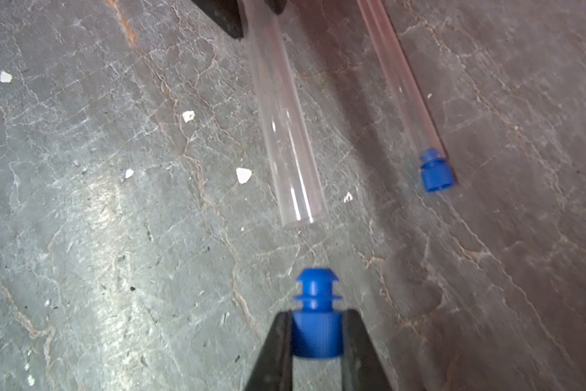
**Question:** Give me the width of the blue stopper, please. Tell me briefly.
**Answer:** The blue stopper is roughly 12 millimeters across.

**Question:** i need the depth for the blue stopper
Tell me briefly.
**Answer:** The camera sees the blue stopper at a depth of 88 millimeters.

